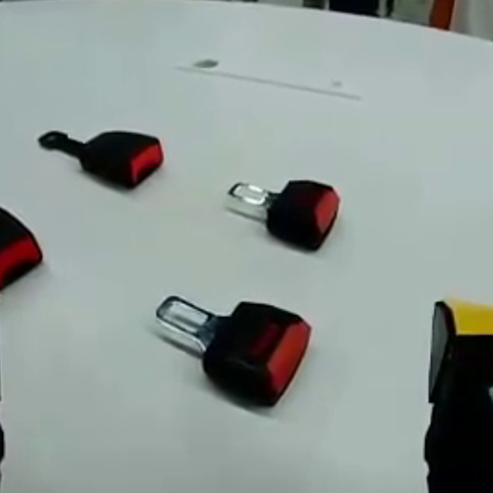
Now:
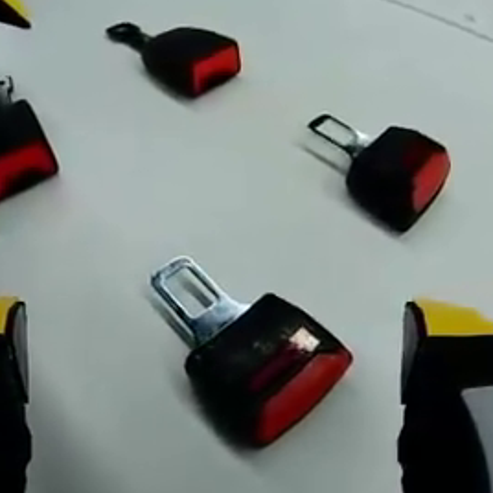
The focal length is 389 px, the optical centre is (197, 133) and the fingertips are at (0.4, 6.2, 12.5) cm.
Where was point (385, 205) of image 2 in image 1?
[297, 234]
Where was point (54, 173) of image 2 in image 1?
[40, 261]
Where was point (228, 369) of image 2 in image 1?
[231, 354]
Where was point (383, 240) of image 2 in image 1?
[302, 258]
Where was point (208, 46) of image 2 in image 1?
[138, 145]
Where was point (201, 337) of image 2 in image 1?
[204, 343]
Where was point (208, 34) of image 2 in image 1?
[133, 135]
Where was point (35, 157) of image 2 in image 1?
[26, 249]
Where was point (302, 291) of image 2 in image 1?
[262, 296]
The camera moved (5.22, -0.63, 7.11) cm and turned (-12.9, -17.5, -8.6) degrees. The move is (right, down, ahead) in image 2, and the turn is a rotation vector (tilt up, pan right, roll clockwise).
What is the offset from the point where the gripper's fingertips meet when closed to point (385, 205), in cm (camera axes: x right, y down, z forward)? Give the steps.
Match in image 1: (297, 234)
Lens distortion: too large to triangulate
Estimated depth ~ 18.8 cm
Right of the camera ~ 10.0 cm
Down from the camera ~ 3.8 cm
Offset = (right, down, depth) - fingertips = (10.0, 3.8, 18.8) - (0.4, 6.2, 12.5) = (9.6, -2.4, 6.3) cm
Would the fingertips close on that exact spot? no
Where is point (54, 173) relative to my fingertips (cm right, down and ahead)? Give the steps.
Match in image 1: (40, 261)
Lens distortion: too large to triangulate
Estimated depth ~ 23.9 cm
Right of the camera ~ -9.3 cm
Down from the camera ~ 2.6 cm
Offset = (right, down, depth) - fingertips = (-9.3, 2.6, 23.9) - (0.4, 6.2, 12.5) = (-9.7, -3.6, 11.4) cm
Would the fingertips close on that exact spot? no
